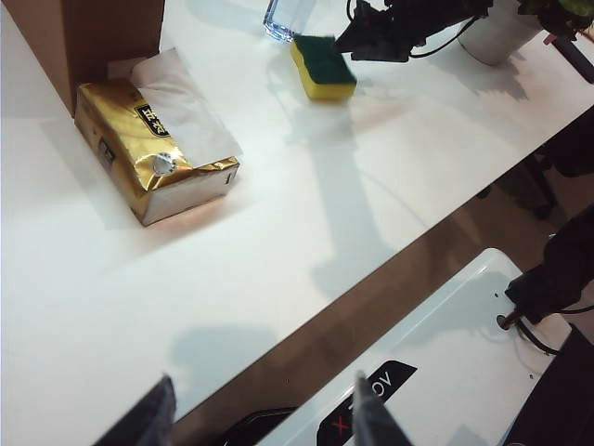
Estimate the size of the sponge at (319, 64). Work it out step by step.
True size ≈ 11.0 cm
Edges: (305, 35), (338, 101)
Apparent size = √((338 − 305)² + (101 − 35)²) = 74 px
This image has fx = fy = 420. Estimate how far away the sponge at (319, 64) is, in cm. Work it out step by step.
Depth = focal length × true size / apparent size = 420 × 11.0 / 74 = 62.4 cm
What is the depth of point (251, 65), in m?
0.60
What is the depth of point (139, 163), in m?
0.38
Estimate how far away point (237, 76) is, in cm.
57.4
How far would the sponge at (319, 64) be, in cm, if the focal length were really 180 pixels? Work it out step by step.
Depth = focal length × true size / apparent size = 180 × 11.0 / 74 = 26.8 cm
